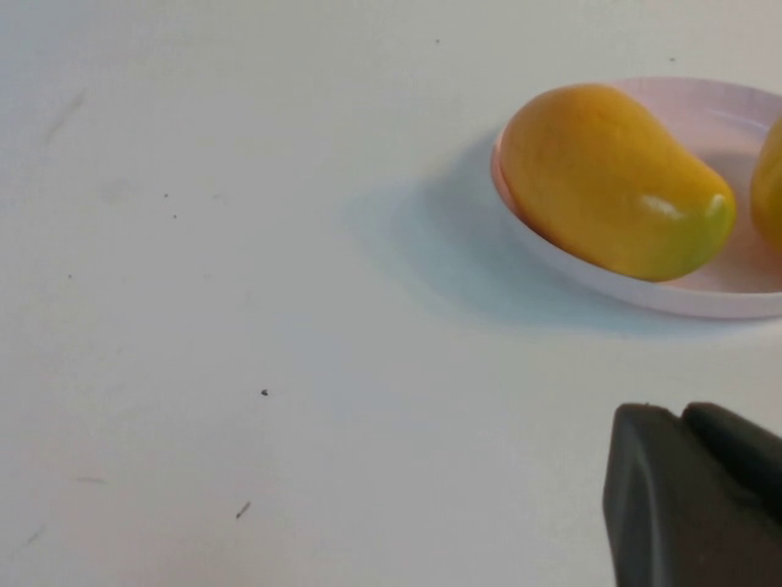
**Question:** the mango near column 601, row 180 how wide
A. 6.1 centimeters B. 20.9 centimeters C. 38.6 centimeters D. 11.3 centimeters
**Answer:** A

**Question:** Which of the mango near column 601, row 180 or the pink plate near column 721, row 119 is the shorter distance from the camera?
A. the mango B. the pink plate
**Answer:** A

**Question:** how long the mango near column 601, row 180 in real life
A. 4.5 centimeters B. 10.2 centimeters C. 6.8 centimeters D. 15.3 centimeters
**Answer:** B

